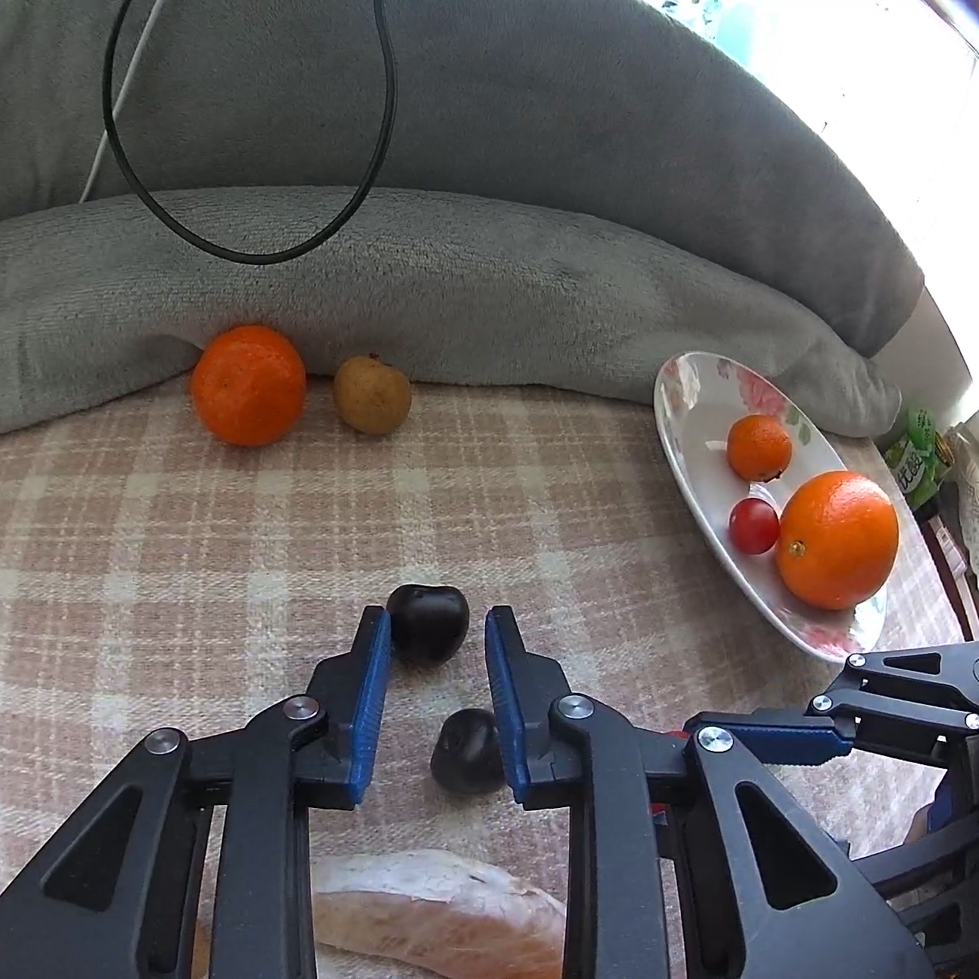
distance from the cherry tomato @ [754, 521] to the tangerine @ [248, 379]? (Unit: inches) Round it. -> Around 8 in
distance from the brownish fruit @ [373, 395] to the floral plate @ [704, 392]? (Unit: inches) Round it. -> Around 7 in
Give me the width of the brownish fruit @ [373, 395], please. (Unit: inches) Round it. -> Around 1 in
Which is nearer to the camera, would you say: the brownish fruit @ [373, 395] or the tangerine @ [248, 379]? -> The tangerine
